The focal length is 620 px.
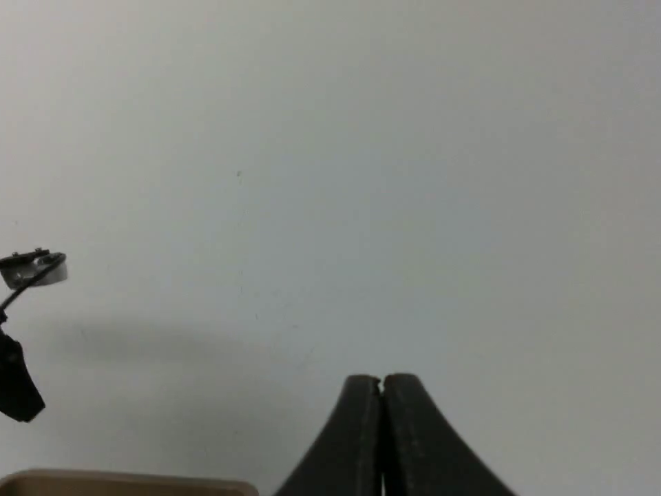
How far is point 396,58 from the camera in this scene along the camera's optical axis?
483 millimetres

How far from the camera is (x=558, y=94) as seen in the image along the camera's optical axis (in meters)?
0.483

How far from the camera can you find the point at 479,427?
0.520m

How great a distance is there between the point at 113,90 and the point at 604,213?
396 mm

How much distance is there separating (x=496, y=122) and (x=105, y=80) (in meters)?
0.302

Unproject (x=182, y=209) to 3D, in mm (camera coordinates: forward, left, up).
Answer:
(499, 116, 31)

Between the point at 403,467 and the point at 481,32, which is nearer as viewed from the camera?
the point at 403,467

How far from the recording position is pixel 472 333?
510 mm

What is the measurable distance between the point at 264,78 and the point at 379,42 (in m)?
0.092

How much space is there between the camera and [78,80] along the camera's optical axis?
19.19 inches

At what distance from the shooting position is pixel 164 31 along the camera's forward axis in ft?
1.584

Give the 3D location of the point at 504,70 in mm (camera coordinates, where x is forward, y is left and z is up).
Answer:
(482, -135, 138)

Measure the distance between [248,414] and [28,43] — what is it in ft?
1.093

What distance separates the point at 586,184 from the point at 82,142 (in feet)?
1.295

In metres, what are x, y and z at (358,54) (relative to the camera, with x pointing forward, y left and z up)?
(0.483, -0.022, 0.148)

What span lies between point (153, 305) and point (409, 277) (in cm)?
20.7

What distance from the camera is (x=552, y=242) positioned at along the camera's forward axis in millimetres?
499

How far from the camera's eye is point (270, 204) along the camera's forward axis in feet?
1.633

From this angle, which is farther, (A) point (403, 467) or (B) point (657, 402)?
(B) point (657, 402)

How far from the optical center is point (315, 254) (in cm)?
50.3
